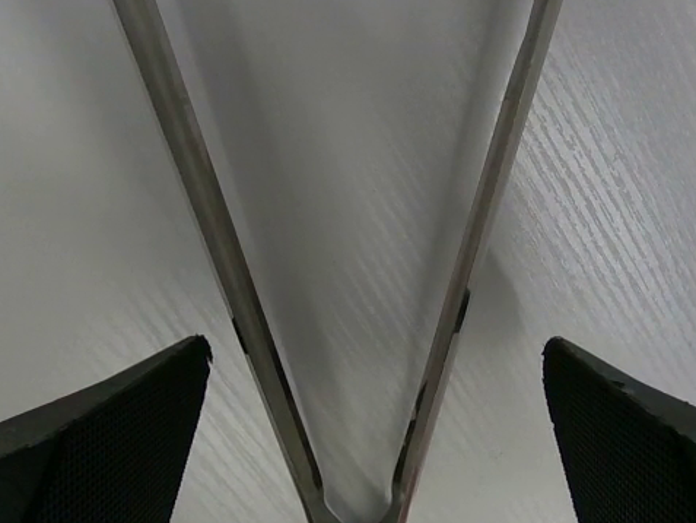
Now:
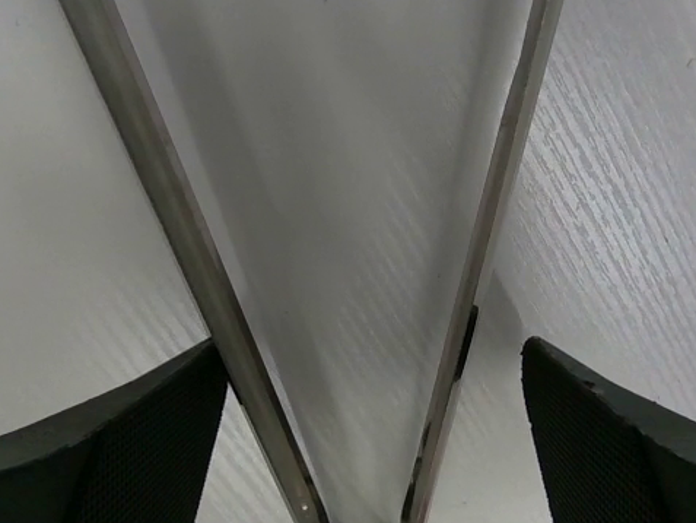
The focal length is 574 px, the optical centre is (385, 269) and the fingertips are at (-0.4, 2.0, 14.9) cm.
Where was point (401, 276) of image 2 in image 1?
[403, 250]
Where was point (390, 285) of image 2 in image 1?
[391, 258]
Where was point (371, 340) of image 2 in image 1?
[367, 314]
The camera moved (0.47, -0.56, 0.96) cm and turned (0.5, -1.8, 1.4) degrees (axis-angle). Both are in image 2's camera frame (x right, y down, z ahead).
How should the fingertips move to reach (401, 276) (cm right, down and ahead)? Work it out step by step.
Same point in image 1: (403, 250)
Lens distortion: small
Without the rotation = (403, 250) rotated by (-0.5, 1.8, -1.4) degrees = (421, 254)
Shift in y = 254 - 276 = -22 px
Pixels from centre = 254 - 269 = -15 px
Depth = (focal length * move down - pixels from centre * move ahead) / shift = (574 * (-0.56) - (-15) * 0.96) / (-22) = (-321.44 - (-14.4)) / (-22) = -307.04 / (-22) = 14.0 cm
Right of the camera = (x - centre x) * depth / focal length = (401 - 385) * 14.0 / 574 = 0.4 cm
Down from the camera = (y - centre y) * depth / focal length = (276 - 269) * 14.0 / 574 = 0.2 cm
From the fingertips = (right, down, depth) - fingertips = (0.4, 0.2, 14.0) - (-0.4, 2.0, 14.9) = (0.8, -1.8, -0.9) cm
Would the fingertips close on that exact spot? no
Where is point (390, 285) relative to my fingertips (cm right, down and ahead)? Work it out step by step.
Same point in image 1: (391, 258)
Lens distortion: small
Without the rotation = (391, 258) rotated by (-0.5, 1.8, -1.4) degrees = (409, 263)
Shift in y = 263 - 285 = -22 px
Pixels from centre = 263 - 269 = -6 px
Depth = (focal length * move down - pixels from centre * move ahead) / shift = (574 * (-0.56) - (-6) * 0.96) / (-22) = (-321.44 - (-5.76)) / (-22) = -315.68 / (-22) = 14.3 cm
Right of the camera = (x - centre x) * depth / focal length = (390 - 385) * 14.3 / 574 = 0.1 cm
Down from the camera = (y - centre y) * depth / focal length = (285 - 269) * 14.3 / 574 = 0.4 cm
From the fingertips = (right, down, depth) - fingertips = (0.1, 0.4, 14.3) - (-0.4, 2.0, 14.9) = (0.5, -1.6, -0.6) cm
Would the fingertips close on that exact spot? maybe
